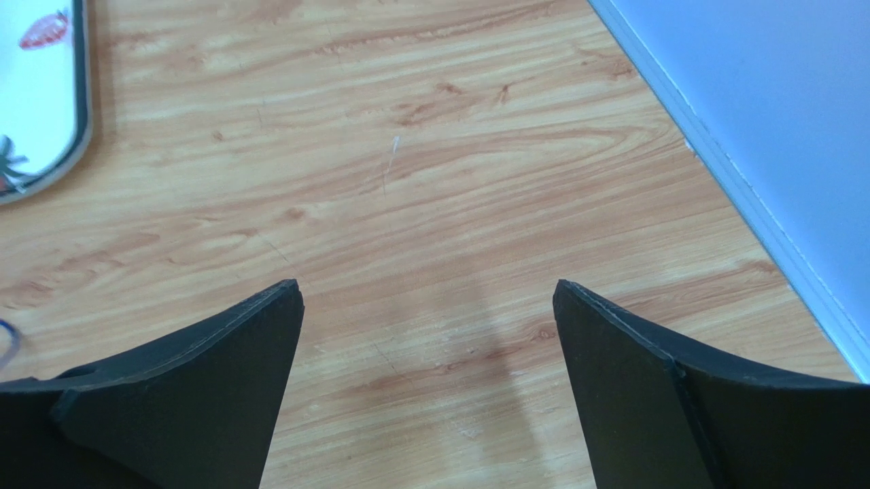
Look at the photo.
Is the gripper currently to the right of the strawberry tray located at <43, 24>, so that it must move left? Yes
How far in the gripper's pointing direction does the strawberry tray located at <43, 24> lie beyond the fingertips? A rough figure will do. Roughly 10 inches ahead of the tips.
